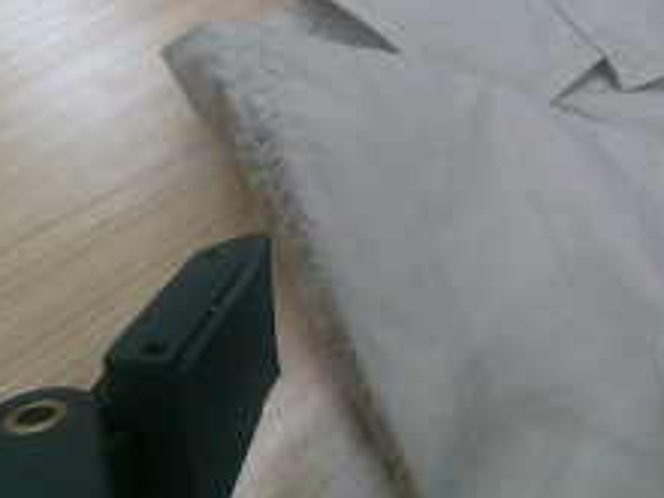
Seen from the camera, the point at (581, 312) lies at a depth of 12.8 centimeters.
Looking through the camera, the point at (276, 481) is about 12.5 centimeters away.
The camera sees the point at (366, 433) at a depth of 13.0 centimeters.
